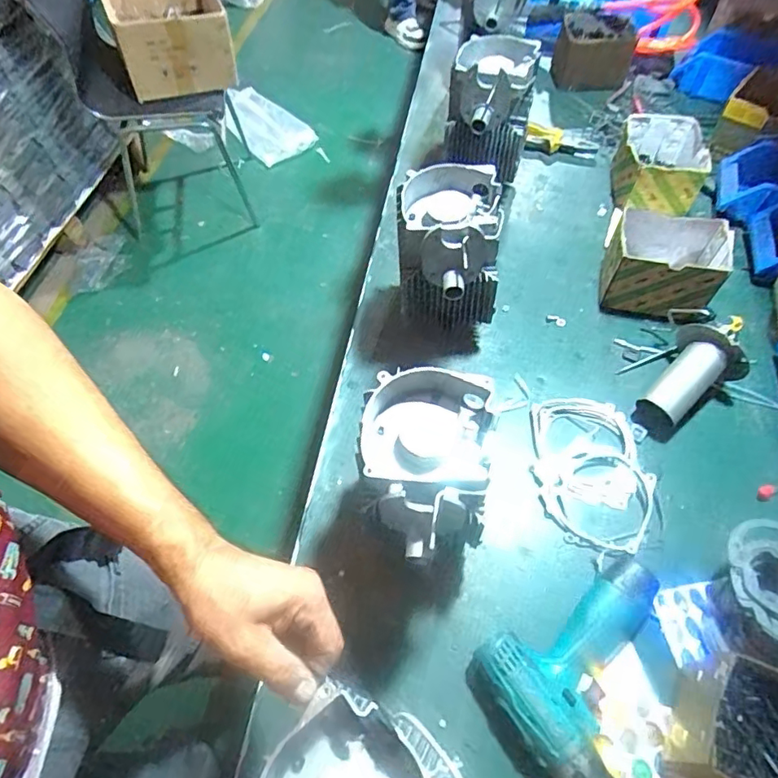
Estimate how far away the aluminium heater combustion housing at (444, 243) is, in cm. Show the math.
Edges: (448, 162), (448, 326)
True size ≈ 20.9 cm
Size in pixels = 326 − 162 = 164 px
Focal length ≈ 540 px
Depth = focal length × true size / size in pixels = 540 × 20.9 / 164 = 68.8 cm
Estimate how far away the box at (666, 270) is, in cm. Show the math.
Edges: (601, 263), (732, 263)
True size ≈ 19.0 cm
Size in pixels = 732 − 601 = 131 px
Depth = focal length × true size / size in pixels = 540 × 19.0 / 131 = 78.3 cm
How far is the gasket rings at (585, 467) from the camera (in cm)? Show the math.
Edges: (592, 400), (592, 548)
True size ≈ 17.8 cm
Size in pixels = 548 − 400 = 148 px
Depth = focal length × true size / size in pixels = 540 × 17.8 / 148 = 64.9 cm
